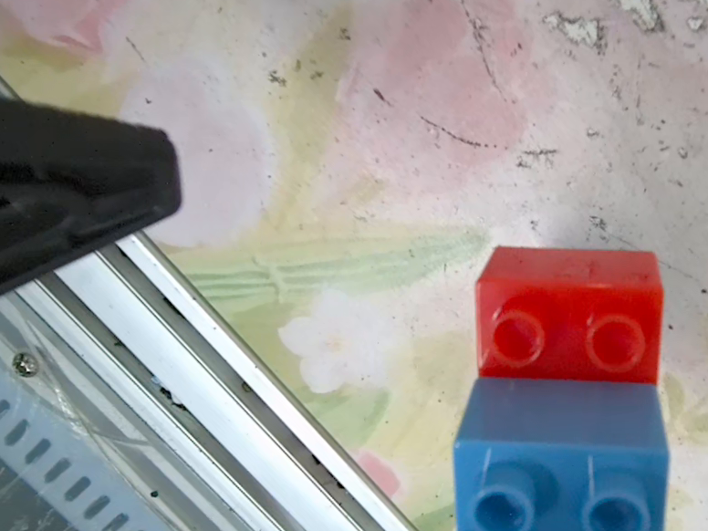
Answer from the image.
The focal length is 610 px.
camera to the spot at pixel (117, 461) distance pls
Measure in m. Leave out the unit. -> 0.306
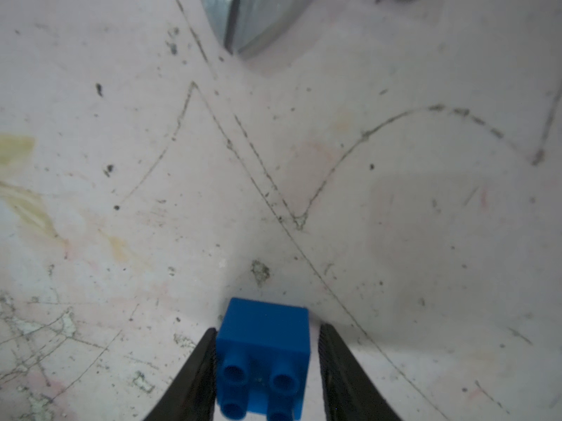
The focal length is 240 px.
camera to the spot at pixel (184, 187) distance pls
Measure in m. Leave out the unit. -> 0.083
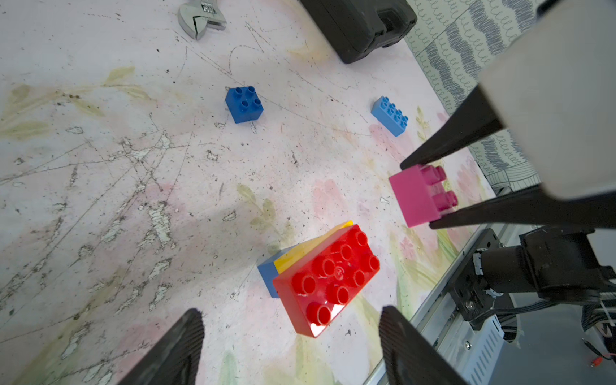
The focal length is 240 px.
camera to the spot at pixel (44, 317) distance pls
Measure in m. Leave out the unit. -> 0.151
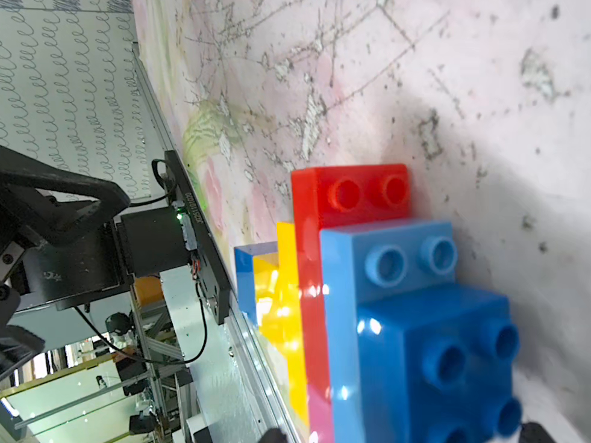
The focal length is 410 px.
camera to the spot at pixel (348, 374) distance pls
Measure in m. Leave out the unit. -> 0.099
